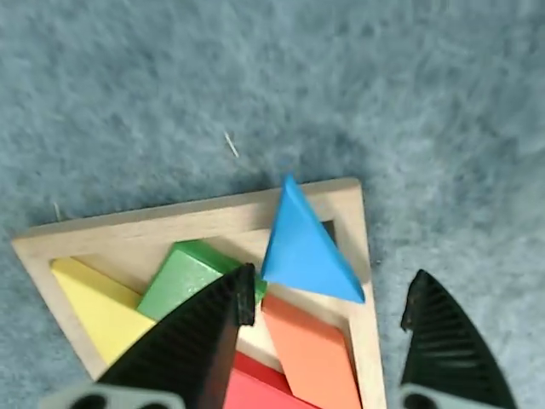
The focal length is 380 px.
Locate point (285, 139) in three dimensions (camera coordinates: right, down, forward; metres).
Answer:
(0.001, -0.020, 0.116)

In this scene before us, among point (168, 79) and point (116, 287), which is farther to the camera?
point (116, 287)

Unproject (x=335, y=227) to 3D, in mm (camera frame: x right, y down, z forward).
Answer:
(17, 7, 120)

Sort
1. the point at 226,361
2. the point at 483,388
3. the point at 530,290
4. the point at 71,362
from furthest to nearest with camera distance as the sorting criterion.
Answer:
the point at 71,362, the point at 530,290, the point at 226,361, the point at 483,388

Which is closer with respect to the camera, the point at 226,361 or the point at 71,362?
the point at 226,361

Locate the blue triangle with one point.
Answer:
(302, 247)

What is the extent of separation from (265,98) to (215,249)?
0.054 metres

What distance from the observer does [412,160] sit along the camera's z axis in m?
0.116

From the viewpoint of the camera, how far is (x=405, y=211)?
124mm

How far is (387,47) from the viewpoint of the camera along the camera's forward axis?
10.3cm

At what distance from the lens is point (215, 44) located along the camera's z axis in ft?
0.348

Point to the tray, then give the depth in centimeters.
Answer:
[170,218], 12.3 centimeters

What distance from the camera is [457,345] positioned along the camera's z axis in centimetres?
8.8

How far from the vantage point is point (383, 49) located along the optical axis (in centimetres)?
10.3

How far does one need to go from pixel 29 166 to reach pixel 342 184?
0.339 feet

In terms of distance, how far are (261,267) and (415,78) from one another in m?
0.077

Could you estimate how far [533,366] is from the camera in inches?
5.91

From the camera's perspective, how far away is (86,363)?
0.157 meters

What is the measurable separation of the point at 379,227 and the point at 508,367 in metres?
0.083
